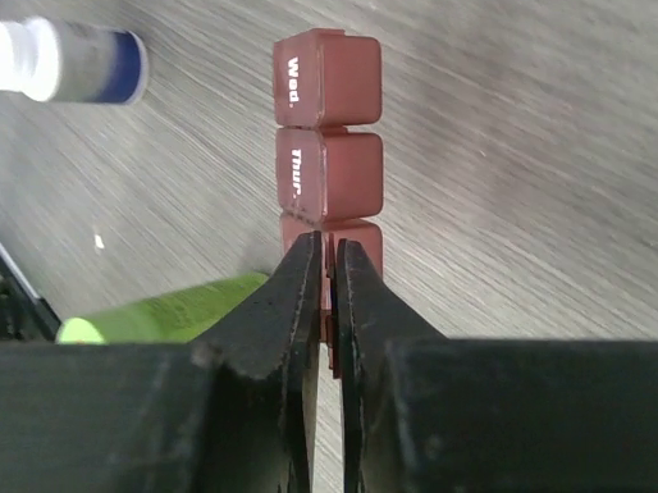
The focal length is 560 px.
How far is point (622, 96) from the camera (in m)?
0.198
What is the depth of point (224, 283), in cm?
29.5
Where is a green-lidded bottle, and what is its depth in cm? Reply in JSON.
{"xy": [167, 319], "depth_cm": 25.0}
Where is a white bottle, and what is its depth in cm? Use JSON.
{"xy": [58, 60], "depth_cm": 32.0}
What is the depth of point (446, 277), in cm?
24.6
